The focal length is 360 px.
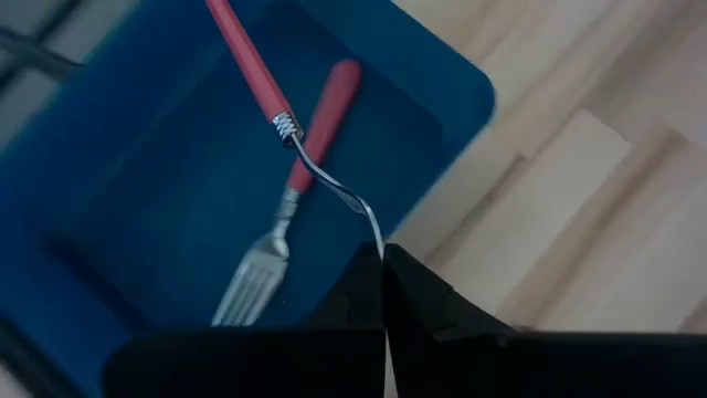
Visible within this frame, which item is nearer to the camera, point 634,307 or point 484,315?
point 484,315

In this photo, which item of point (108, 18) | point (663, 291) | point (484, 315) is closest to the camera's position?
point (484, 315)

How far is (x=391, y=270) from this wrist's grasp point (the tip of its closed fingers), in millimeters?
23

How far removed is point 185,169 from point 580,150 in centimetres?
26.9

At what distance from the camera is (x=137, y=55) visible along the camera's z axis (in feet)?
0.690

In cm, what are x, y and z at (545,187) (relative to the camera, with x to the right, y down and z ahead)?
(12.5, -1.0, 23.5)

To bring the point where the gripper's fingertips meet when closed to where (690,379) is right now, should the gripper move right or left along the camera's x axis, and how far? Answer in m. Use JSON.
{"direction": "right", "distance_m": 0.026}

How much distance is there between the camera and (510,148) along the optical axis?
238 millimetres

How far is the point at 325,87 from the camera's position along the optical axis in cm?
24.4

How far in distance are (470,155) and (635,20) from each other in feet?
0.478

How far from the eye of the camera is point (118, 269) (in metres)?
0.245

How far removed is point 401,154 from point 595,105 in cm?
13.4

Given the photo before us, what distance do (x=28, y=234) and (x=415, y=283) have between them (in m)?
0.269

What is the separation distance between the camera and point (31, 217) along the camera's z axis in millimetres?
226

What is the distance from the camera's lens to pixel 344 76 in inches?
9.47

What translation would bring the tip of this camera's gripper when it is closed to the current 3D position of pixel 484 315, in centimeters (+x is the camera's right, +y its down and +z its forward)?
(1.4, 0.2, -4.4)

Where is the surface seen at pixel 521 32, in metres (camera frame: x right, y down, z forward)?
(0.114, -0.117, 0.244)

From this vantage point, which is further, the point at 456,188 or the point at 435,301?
the point at 456,188

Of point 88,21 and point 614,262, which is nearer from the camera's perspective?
point 614,262

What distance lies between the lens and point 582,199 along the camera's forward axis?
0.233 metres

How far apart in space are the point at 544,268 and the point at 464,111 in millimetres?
116

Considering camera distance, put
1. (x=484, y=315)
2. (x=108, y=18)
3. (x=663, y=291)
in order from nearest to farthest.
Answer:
(x=484, y=315)
(x=663, y=291)
(x=108, y=18)

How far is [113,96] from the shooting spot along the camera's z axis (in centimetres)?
21.6

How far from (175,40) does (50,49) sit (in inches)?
4.54

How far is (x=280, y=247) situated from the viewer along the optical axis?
23.3cm

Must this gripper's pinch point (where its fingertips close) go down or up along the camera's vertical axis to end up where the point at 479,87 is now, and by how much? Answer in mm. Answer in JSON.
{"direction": "up", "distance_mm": 77}

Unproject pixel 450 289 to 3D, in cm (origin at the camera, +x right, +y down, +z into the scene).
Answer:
(2.0, 1.9, 7.6)
